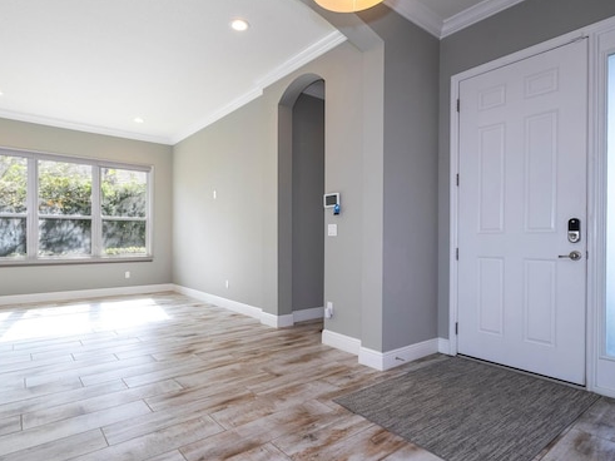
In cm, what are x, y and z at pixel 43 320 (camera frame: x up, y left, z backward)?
(-114, 337, -442)

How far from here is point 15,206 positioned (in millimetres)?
5516

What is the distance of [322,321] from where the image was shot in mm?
4634

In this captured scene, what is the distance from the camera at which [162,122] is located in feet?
19.8

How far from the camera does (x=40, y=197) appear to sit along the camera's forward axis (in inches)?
226

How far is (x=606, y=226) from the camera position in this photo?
2.56 m

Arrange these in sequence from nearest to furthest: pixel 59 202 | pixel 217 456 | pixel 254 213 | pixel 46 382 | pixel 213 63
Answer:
pixel 217 456
pixel 46 382
pixel 213 63
pixel 254 213
pixel 59 202

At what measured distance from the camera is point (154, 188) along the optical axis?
6.86m

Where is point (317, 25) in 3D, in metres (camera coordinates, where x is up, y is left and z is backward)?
(1.86, -0.08, -3.36)

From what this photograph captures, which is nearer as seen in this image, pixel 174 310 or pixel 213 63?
pixel 213 63

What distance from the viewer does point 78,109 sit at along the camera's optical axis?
5.38 meters

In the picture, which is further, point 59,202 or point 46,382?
point 59,202

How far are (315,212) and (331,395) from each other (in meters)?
2.78

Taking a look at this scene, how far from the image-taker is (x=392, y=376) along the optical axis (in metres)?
2.80

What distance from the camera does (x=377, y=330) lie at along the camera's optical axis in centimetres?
299

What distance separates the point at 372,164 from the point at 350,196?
443mm

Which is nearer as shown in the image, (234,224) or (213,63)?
(213,63)

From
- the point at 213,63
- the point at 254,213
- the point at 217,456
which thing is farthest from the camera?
the point at 254,213

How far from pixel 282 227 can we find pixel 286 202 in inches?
11.9

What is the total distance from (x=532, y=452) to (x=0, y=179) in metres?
7.14

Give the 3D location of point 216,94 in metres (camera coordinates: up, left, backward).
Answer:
(1.84, 1.25, -4.92)

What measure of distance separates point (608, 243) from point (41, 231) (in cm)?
713

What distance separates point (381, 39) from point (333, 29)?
66 centimetres
